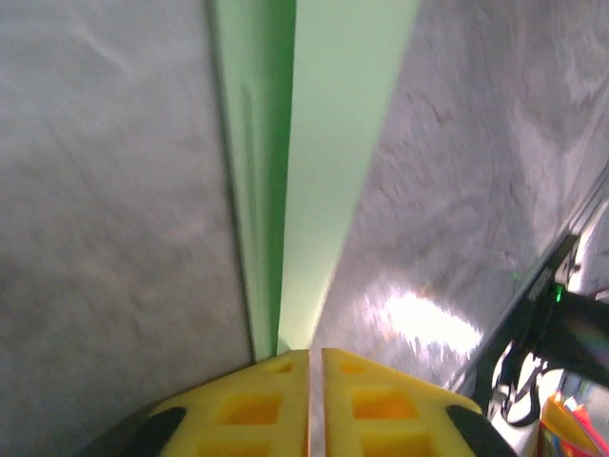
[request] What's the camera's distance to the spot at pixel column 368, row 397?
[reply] 7 centimetres
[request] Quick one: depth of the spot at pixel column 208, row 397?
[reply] 7 centimetres
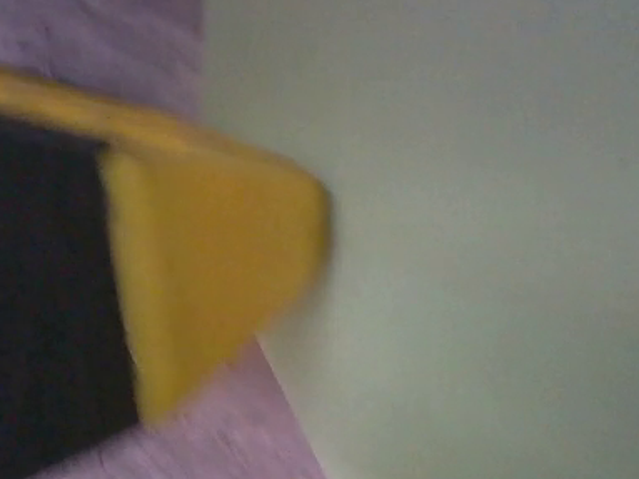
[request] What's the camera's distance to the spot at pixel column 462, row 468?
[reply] 10 centimetres
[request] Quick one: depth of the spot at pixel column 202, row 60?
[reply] 11 centimetres
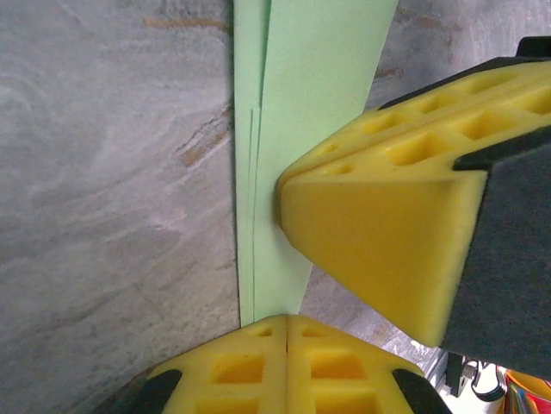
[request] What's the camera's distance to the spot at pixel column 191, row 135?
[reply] 6 centimetres
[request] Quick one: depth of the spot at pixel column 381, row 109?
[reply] 9 centimetres
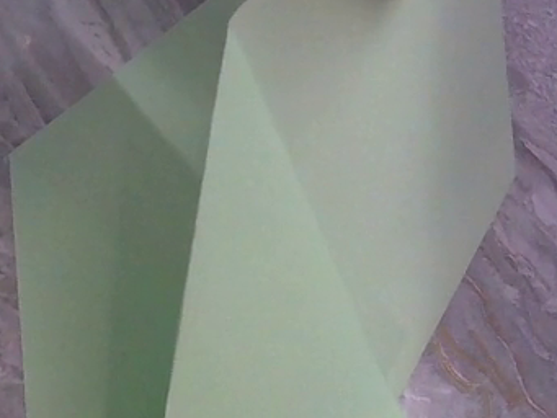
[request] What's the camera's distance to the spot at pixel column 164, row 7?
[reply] 17 centimetres
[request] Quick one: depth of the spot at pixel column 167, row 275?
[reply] 13 centimetres
